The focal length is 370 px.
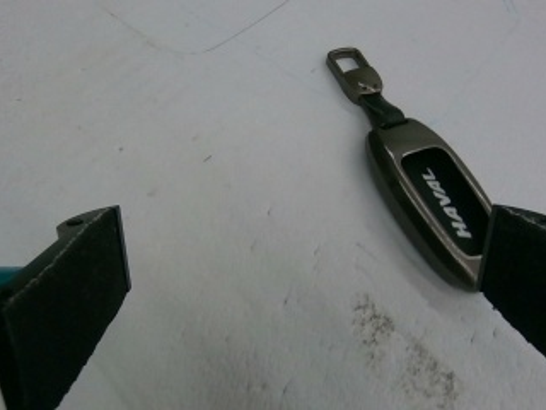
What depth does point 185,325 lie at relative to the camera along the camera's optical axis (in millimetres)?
147

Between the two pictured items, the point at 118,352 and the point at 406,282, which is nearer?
the point at 118,352

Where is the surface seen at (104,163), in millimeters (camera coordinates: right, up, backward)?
(-83, 21, -180)

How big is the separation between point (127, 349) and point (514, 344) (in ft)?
0.51

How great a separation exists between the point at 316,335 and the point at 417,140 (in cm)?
10.1

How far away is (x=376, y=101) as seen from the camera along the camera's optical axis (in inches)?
7.93

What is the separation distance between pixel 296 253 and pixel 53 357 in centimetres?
11.3

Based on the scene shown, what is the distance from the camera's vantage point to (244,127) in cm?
19.7

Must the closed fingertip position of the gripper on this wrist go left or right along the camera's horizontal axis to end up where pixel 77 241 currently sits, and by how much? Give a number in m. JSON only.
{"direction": "left", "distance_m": 0.043}

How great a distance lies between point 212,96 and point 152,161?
0.170 feet

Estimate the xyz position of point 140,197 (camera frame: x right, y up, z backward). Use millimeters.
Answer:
(-62, 4, -172)

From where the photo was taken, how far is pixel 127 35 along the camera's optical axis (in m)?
0.23

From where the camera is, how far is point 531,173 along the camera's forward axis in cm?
19.7

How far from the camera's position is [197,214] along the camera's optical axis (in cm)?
17.0

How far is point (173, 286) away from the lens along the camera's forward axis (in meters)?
0.15

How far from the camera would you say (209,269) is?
0.520 ft

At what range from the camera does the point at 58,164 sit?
17.7 centimetres

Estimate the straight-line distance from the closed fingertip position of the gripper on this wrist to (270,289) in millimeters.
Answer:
52

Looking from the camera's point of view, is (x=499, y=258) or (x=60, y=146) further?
(x=60, y=146)

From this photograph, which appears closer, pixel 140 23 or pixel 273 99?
pixel 273 99

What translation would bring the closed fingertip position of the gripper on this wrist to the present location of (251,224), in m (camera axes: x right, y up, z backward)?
(-0.015, -0.001, -0.057)

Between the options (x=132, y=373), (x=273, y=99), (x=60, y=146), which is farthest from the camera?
(x=273, y=99)

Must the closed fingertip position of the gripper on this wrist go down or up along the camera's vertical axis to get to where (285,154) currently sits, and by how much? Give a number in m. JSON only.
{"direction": "up", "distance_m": 0.034}

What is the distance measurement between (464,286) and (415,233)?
31 millimetres

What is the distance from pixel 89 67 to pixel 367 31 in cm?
17.4

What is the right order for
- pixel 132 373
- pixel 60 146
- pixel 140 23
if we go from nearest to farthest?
pixel 132 373 → pixel 60 146 → pixel 140 23

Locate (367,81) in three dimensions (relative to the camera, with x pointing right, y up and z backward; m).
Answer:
(0.052, 0.068, -0.206)
